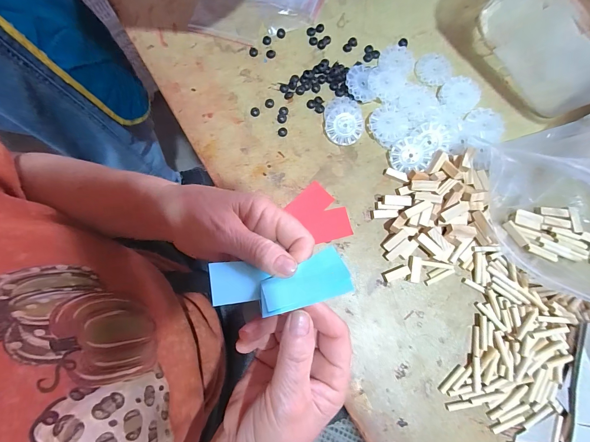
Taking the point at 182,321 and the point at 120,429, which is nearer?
the point at 120,429

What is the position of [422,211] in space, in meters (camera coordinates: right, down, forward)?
(0.122, -0.009, 0.279)

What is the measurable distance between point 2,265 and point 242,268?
6.35 inches

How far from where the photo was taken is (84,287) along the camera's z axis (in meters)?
0.237

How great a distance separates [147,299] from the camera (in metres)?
0.293

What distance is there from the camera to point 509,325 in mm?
266

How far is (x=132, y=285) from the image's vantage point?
0.280m

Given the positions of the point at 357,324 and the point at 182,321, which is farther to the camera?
the point at 182,321

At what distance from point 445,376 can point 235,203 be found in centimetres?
24.3

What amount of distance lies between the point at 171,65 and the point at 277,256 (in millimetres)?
262

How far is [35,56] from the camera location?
1.036 ft

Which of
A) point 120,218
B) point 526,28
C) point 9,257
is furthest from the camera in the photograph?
point 526,28

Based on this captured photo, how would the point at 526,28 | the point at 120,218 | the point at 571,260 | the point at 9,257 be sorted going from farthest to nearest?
1. the point at 526,28
2. the point at 571,260
3. the point at 120,218
4. the point at 9,257

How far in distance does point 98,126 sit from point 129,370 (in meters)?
0.404

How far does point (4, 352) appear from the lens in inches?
6.92

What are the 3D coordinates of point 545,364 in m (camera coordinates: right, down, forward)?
(0.219, 0.125, 0.254)

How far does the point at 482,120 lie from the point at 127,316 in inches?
15.97

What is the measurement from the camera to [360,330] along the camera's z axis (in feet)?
0.896

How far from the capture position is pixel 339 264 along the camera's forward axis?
19.7 cm

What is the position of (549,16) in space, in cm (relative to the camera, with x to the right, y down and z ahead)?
(27.8, -22.4, 31.8)

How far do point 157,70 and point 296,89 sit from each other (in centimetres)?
15.5

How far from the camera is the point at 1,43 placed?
29.5 centimetres

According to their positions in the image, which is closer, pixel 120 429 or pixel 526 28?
pixel 120 429
